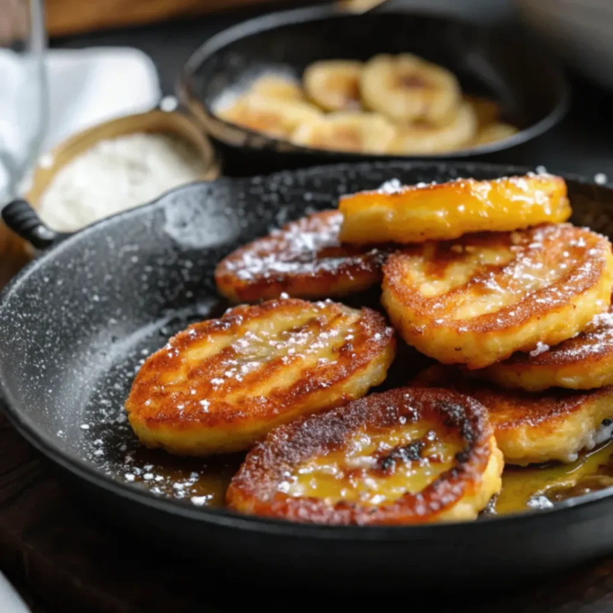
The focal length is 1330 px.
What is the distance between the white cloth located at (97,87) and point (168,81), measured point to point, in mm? 53 mm
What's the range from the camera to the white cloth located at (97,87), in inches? 22.4 in
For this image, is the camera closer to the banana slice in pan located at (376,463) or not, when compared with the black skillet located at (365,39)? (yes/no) yes
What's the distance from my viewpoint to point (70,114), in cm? 56.3 cm
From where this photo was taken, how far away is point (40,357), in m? 0.370 m
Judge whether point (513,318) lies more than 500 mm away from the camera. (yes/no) no
